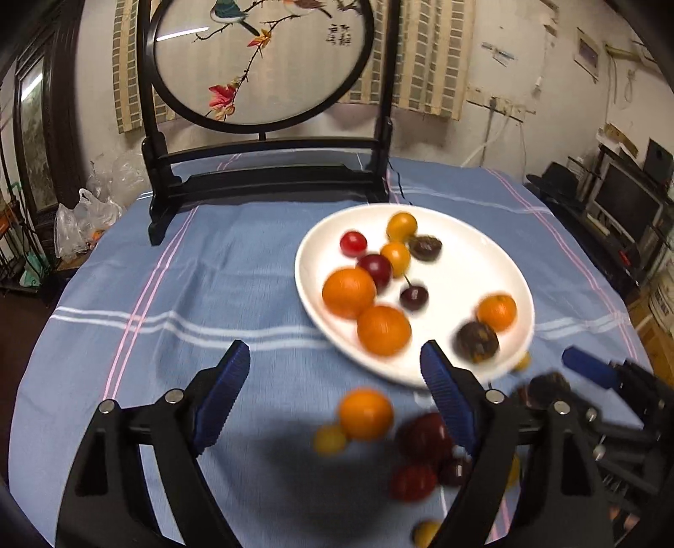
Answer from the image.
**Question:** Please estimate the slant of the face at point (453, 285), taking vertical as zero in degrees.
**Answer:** Around 89 deg

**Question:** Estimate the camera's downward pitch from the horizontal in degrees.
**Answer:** Around 44 deg

